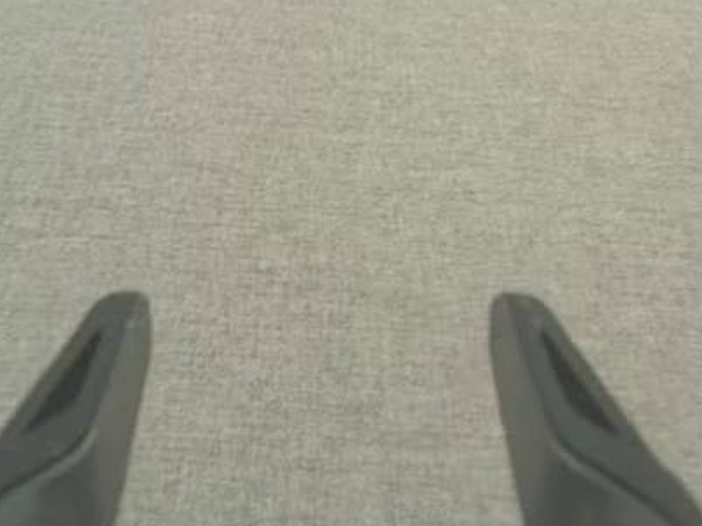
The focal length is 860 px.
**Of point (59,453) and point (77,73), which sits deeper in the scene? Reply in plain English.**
Seen from the camera, of point (59,453) and point (77,73) the further one is point (77,73).

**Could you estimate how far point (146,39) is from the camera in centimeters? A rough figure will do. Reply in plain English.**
Measured from the camera, point (146,39) is 28 cm away.

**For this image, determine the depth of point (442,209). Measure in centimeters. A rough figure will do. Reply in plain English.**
The depth at point (442,209) is 22 cm.

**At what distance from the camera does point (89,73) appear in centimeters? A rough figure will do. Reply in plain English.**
The estimated depth of point (89,73) from the camera is 26 cm.

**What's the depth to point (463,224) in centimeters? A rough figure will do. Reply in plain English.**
Seen from the camera, point (463,224) lies at a depth of 22 cm.

